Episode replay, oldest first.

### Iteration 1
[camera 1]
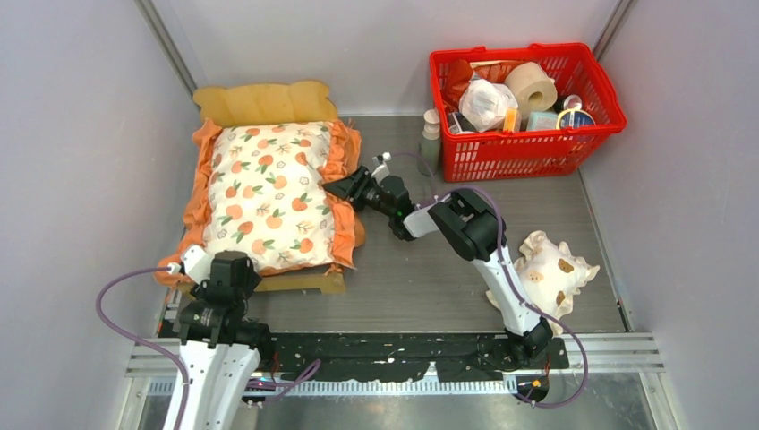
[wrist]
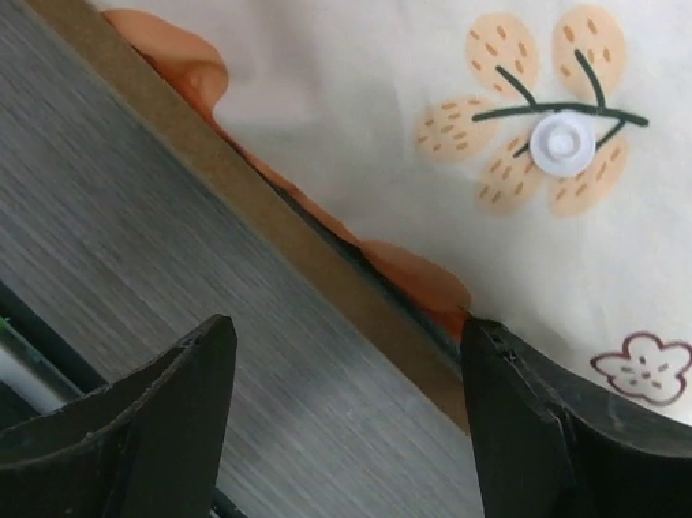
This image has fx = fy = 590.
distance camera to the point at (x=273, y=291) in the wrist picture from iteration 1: 24 cm

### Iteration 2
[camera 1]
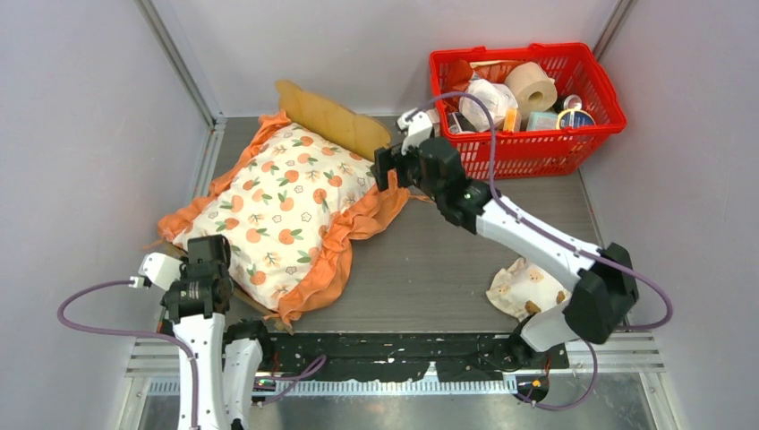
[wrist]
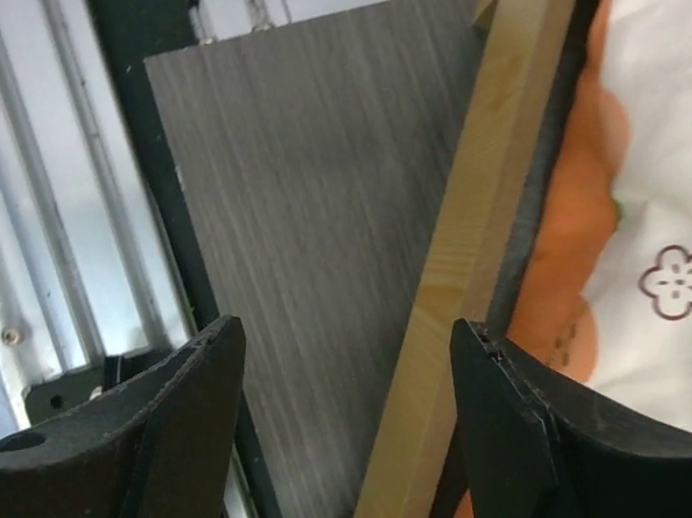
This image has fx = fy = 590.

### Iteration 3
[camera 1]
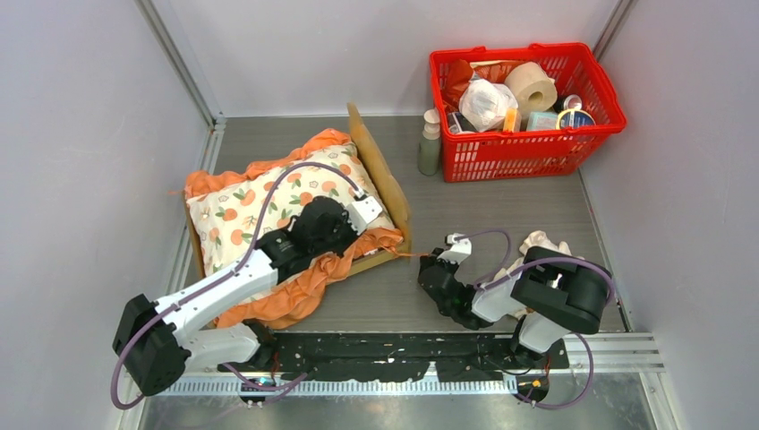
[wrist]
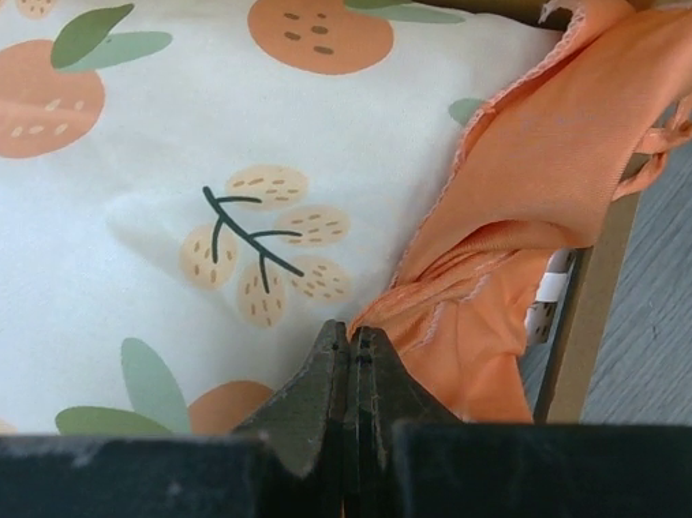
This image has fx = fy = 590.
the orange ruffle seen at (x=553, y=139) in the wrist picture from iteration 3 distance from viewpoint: 14 cm
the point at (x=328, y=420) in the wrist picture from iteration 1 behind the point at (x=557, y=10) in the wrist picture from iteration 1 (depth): 12 cm
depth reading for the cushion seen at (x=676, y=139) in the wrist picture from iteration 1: 13 cm
